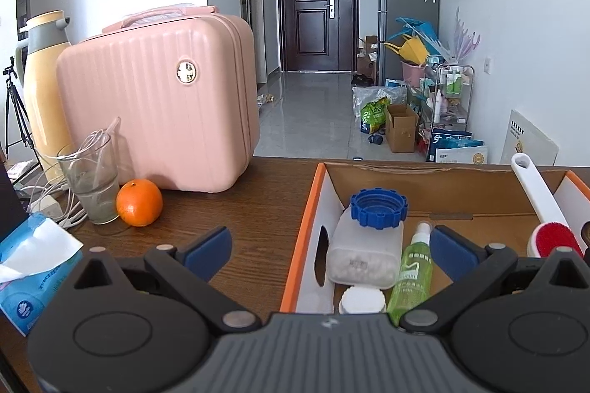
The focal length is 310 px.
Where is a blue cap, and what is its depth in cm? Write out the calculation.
Position in the image: (378, 208)
Opposite edges: (351, 208), (407, 208)
Span in the image = 407 - 351 = 56 px
True span ≈ 5.2 cm
Depth = focal length × true span / span in the image = 310 × 5.2 / 56 = 28.8 cm
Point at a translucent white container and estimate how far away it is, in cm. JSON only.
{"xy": [364, 253], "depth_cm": 25.3}
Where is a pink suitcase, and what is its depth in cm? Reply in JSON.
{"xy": [179, 82], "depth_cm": 32.8}
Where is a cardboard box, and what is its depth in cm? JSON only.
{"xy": [401, 117], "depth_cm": 211.2}
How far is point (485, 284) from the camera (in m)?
0.071
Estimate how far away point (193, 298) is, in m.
0.064
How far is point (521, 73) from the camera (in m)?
1.211
